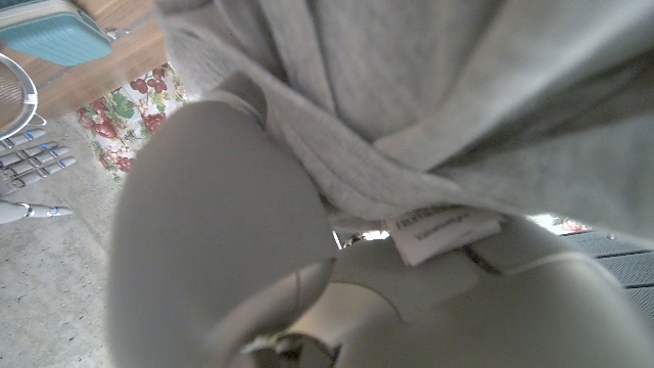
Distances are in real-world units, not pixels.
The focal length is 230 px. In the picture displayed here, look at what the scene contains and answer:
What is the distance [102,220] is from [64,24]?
64.7 cm

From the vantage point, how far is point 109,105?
688 mm

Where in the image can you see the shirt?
(410, 92)

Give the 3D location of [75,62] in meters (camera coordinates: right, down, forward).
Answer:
(-0.348, -0.167, 0.311)

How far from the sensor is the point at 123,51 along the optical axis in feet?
1.465

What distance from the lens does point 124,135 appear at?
0.712 metres

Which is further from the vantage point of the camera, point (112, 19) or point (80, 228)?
point (80, 228)

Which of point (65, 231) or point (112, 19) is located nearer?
point (112, 19)

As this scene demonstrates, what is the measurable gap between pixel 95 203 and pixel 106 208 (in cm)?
2.8

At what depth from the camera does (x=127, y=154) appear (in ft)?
2.389

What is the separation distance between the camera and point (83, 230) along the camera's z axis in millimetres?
651

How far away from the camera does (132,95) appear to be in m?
0.681

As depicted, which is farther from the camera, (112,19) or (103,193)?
(103,193)

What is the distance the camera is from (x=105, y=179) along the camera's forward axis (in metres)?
0.732

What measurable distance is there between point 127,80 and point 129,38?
252mm

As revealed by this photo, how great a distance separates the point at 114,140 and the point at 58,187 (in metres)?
0.181

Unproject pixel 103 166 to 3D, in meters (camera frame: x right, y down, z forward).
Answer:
(-0.729, -0.087, 0.736)

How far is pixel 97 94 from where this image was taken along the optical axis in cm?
62.4
